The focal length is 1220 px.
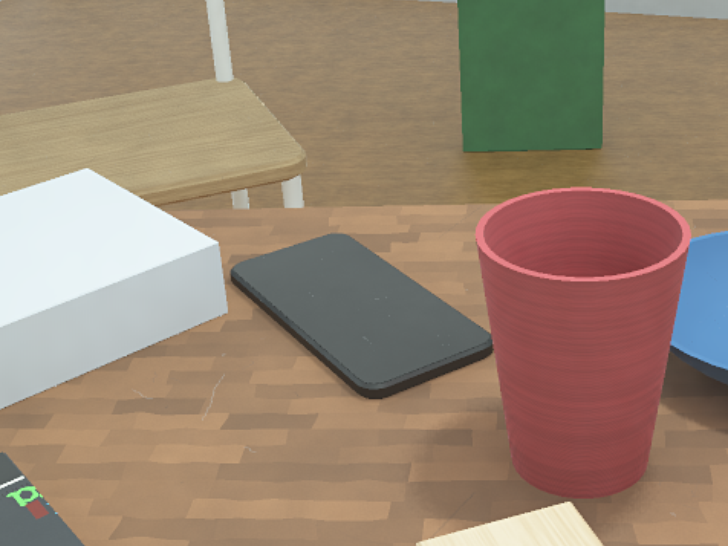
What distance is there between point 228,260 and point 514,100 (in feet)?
7.20

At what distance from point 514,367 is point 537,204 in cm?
7.0

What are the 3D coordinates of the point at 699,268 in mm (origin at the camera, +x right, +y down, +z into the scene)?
(165, -2, 596)

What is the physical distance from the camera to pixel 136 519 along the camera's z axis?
0.49 meters

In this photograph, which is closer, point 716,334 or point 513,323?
point 513,323

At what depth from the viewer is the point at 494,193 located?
104.66 inches

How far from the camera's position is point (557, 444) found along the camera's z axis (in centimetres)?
46.4

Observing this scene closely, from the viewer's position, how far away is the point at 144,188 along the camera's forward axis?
1.64 m

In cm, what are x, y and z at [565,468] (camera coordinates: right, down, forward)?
(7.8, 7.6, 47.0)

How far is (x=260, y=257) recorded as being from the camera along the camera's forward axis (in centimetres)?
66.5

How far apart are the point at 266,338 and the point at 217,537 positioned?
0.488ft

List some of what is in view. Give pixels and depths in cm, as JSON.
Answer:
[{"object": "cup", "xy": [581, 331], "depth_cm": 43.1}, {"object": "box", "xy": [48, 288], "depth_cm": 57.8}, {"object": "phone", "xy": [361, 315], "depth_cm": 60.0}]

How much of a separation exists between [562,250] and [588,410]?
0.07m

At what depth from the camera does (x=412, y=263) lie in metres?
0.66

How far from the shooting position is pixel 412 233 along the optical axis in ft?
2.29

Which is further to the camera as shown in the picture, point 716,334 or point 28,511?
point 716,334

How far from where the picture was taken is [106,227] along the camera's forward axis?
2.081ft

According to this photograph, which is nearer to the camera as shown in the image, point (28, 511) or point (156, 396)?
point (28, 511)
